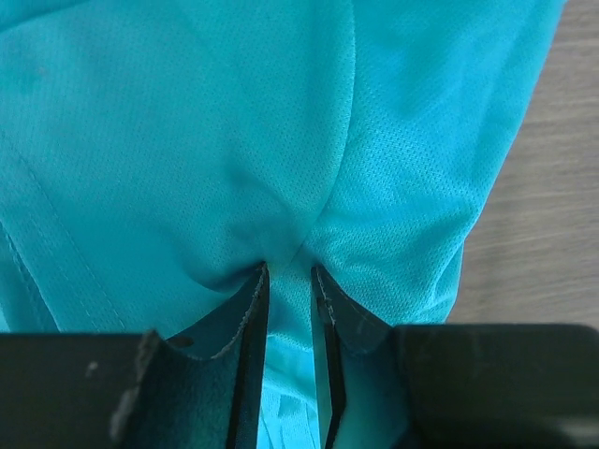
the turquoise cloth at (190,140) forward distance from tips along the tool axis	2.4 centimetres
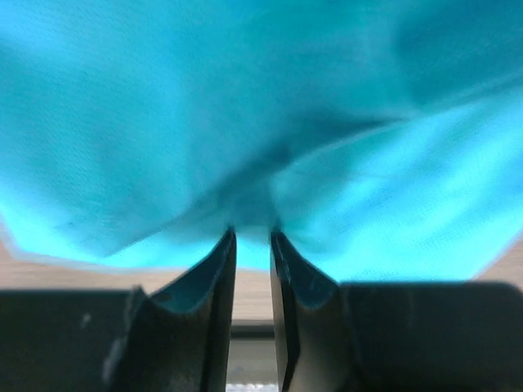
the cloth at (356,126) forward distance from tips along the tool axis	0.6 centimetres
